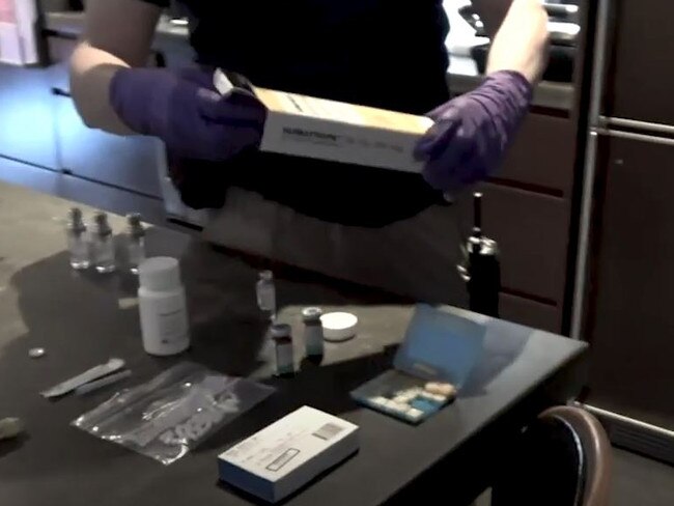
Query: Need the small glass vial @ (77, 240)'s length. Tell me briefly.
Result: About 7 centimetres, I think.
Query: will need to grip the small glass vial @ (77, 240), how wide is it
Tell me briefly.
Result: Probably around 2 centimetres.
Query: Before I do anything, I need to know how wide the white pill bottle @ (163, 307) is. Answer in a sentence.
Result: I'd put it at 4 centimetres.
Query: Estimate the physical length of the white pill bottle @ (163, 307) from the picture. Tell me briefly.
Result: 9 centimetres or so.
Query: Estimate depth: the white pill bottle @ (163, 307). Answer in a sentence.
Result: I'd say 146 centimetres.
Query: distance from camera to the blue open box @ (427, 361)? Tell me briefly.
Result: Roughly 141 centimetres.
